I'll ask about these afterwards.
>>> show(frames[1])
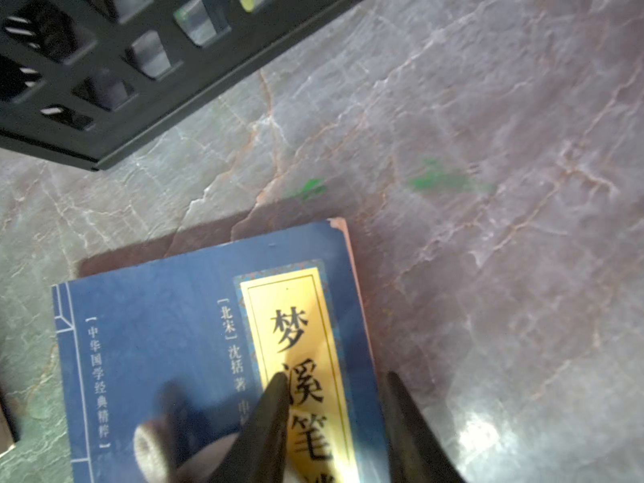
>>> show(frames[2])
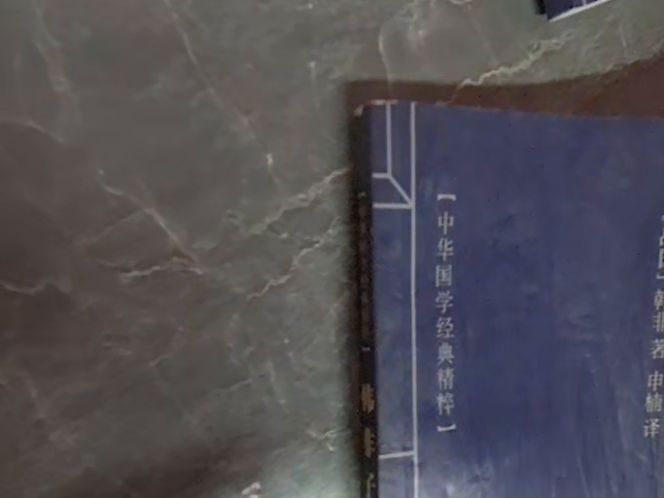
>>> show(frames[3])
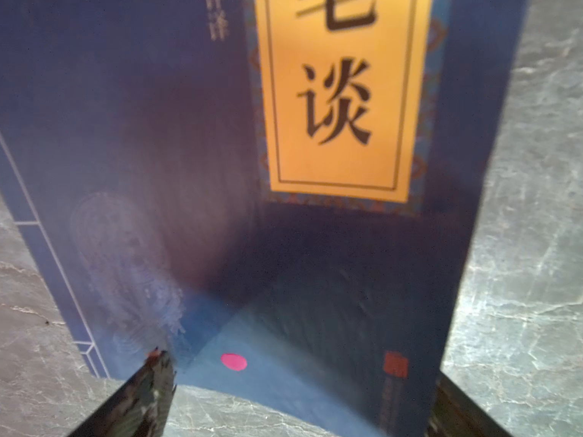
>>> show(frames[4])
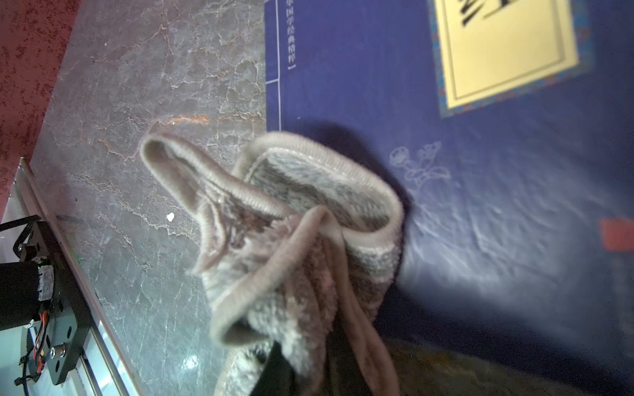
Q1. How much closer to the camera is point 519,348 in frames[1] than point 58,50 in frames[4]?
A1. 27.5cm

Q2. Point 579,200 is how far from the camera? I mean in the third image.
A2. ~9.3cm

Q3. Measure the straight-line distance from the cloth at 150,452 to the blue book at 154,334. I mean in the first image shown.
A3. ~3.7cm

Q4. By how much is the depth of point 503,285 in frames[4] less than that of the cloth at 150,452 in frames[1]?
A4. 2.7cm

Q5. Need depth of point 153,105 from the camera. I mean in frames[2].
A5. ~12.7cm

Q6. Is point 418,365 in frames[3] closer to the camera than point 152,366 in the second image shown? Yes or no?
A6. yes

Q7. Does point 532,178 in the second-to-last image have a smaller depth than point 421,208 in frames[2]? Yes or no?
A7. yes

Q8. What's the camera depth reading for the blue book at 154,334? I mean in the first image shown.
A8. ~11.2cm

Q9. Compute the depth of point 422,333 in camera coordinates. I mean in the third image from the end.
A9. ~13.9cm

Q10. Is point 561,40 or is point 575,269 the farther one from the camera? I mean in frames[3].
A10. point 575,269

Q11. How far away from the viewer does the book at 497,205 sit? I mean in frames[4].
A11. ~7.1cm

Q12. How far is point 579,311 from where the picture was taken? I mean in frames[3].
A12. ~11.1cm

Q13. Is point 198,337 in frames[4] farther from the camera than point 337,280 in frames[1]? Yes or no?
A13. yes

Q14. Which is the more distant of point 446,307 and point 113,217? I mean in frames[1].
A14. point 113,217

